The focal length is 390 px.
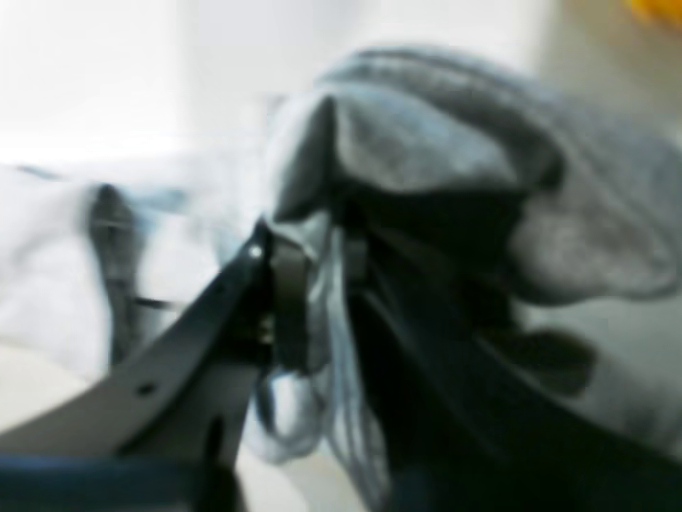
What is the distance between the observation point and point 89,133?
30.4cm

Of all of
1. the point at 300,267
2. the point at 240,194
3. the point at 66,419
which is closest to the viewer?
the point at 66,419

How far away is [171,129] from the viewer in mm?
277

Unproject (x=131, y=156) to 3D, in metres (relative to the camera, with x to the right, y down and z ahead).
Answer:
(-0.162, -0.077, 0.289)

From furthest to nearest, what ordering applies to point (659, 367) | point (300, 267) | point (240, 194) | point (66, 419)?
point (240, 194)
point (659, 367)
point (300, 267)
point (66, 419)

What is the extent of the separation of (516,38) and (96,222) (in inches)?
11.39

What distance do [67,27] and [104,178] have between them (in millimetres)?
143

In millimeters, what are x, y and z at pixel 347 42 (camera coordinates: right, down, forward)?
(3, -128, 233)

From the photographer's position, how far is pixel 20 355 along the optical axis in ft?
1.061

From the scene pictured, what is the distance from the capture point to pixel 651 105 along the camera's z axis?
0.189 metres

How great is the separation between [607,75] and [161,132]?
0.898 feet

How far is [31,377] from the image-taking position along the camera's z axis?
317 mm

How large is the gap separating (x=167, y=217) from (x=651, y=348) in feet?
0.908

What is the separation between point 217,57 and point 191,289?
16.1cm

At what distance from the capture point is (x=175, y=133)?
276 millimetres

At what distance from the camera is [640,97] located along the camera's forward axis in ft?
0.623

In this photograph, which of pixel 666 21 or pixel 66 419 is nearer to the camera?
pixel 66 419

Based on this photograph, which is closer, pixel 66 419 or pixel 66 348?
pixel 66 419

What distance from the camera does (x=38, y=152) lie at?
0.325 meters

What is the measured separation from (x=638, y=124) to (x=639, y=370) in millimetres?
112

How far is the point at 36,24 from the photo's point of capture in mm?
327

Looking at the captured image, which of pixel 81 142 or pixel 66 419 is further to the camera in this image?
pixel 81 142

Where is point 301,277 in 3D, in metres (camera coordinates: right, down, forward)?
(-0.009, 0.005, 0.091)
